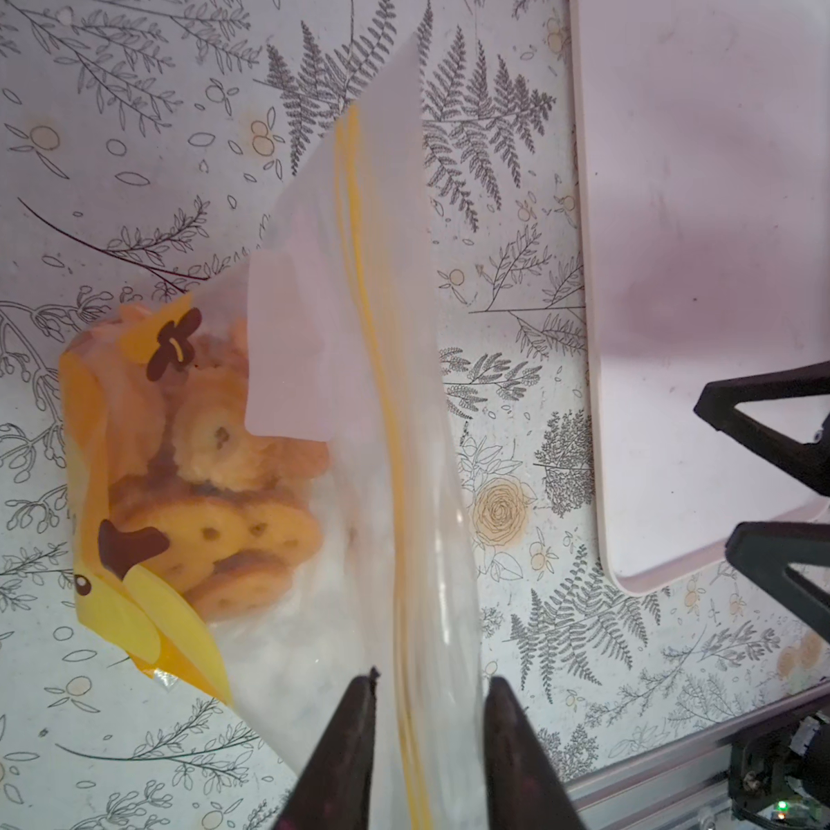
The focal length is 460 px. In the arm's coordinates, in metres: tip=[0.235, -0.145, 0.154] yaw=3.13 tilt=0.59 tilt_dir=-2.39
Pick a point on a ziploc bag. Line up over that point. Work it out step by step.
Ziploc bag: pixel (272, 548)
Going straight down, the gripper lands at: (303, 521)
Offset right in the picture ≈ -0.020 m
Offset up in the picture ≈ 0.003 m
Picture right, in the arm's axes = (cos(yaw), sin(yaw)) = (cos(3.13), sin(3.13)) = (-1.000, 0.012)
Picture up, in the arm's axes = (-sin(yaw), cos(yaw)) = (-0.012, -1.000)
Move = offset right × picture right + offset up × picture up = -0.020 × (-1.000, 0.012) + 0.003 × (-0.012, -1.000) = (0.020, -0.003) m
Target = tip + move = (0.235, -0.145) + (0.020, -0.003) = (0.255, -0.148) m
Distance to move = √(0.020² + (-0.003)²) = 0.02022 m
Already lined up (within 0.02 m)? 0.02022 ≥ 0.02, so no
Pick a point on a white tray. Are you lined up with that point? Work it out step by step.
White tray: pixel (709, 84)
Going straight down, the gripper lands at: (303, 521)
Offset right in the picture ≈ 0.271 m
Offset up in the picture ≈ 0.251 m
Picture right, in the arm's axes = (cos(yaw), sin(yaw)) = (cos(3.13), sin(3.13)) = (-1.000, 0.012)
Picture up, in the arm's axes = (-sin(yaw), cos(yaw)) = (-0.012, -1.000)
Move = offset right × picture right + offset up × picture up = 0.271 × (-1.000, 0.012) + 0.251 × (-0.012, -1.000) = (-0.274, -0.248) m
Target = tip + move = (0.235, -0.145) + (-0.274, -0.248) = (-0.039, -0.393) m
Distance to move = √((-0.274)² + (-0.248)²) = 0.370 m
Lined up (within 0.02 m)? 0.370 ≥ 0.02, so no
